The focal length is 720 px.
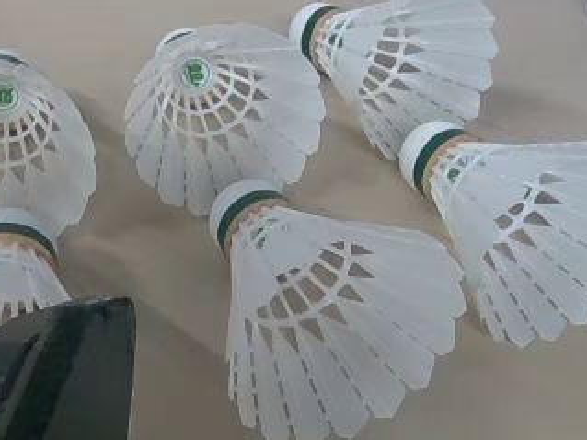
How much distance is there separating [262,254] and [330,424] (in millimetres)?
46

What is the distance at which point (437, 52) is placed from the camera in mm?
260

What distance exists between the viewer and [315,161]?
26.0 centimetres

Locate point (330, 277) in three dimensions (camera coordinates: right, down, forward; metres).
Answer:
(0.010, 0.015, 0.188)

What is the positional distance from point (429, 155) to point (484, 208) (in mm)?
30

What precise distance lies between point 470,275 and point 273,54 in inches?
3.83

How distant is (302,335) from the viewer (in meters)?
0.174

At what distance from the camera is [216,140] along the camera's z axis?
0.234 m

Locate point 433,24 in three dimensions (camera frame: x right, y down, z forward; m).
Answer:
(0.050, -0.070, 0.262)

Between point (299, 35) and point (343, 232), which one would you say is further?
point (299, 35)

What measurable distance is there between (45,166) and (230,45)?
0.071 meters

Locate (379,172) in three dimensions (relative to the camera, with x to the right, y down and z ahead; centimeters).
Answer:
(3.1, -1.7, 25.9)

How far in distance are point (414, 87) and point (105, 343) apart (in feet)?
0.644

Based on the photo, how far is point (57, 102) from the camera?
229 millimetres

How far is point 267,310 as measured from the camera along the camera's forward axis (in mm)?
179

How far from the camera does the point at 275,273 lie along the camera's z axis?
0.183 m

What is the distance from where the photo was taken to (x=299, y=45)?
0.939 ft

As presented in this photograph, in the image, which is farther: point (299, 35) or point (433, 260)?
point (299, 35)

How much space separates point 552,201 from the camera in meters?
0.204

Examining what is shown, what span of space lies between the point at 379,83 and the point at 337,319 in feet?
0.361

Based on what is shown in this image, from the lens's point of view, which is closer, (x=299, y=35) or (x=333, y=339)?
(x=333, y=339)
